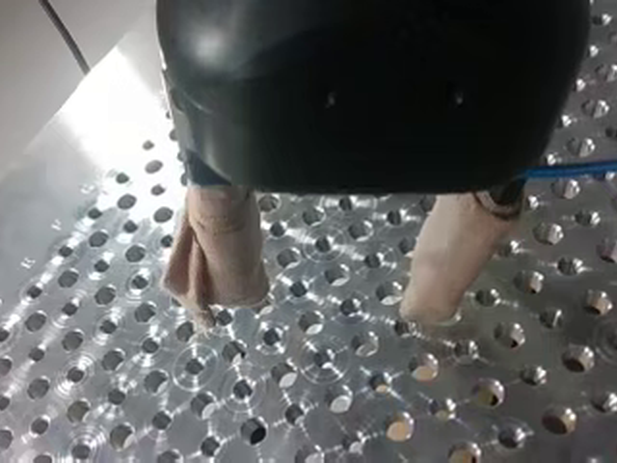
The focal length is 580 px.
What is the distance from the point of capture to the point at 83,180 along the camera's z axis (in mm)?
257

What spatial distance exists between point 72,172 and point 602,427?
226 millimetres

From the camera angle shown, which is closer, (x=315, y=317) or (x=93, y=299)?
(x=315, y=317)

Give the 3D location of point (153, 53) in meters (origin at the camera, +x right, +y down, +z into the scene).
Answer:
(-0.079, -0.090, 0.301)

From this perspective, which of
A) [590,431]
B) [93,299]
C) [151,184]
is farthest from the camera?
[151,184]

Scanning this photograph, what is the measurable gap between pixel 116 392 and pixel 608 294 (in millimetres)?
161

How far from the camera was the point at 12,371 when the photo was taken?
209mm

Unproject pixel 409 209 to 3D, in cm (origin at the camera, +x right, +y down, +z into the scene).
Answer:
(3.7, -0.8, 21.3)

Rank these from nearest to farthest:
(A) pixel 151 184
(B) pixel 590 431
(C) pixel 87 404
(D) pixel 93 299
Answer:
(B) pixel 590 431, (C) pixel 87 404, (D) pixel 93 299, (A) pixel 151 184

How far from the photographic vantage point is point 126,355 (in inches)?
7.99

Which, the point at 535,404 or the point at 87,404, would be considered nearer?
the point at 535,404

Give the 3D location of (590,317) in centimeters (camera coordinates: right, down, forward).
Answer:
(8.6, 2.6, 17.8)

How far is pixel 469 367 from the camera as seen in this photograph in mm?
176

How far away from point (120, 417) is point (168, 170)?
106mm

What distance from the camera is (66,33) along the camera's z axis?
33.7cm

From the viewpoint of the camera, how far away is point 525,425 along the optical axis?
164 millimetres

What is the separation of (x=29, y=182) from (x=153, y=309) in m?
0.100

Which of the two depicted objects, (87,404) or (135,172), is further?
(135,172)

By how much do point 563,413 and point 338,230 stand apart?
0.311 feet

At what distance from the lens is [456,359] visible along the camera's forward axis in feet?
0.586

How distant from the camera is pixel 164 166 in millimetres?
252

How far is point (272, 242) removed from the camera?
218 millimetres

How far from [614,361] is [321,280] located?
93mm
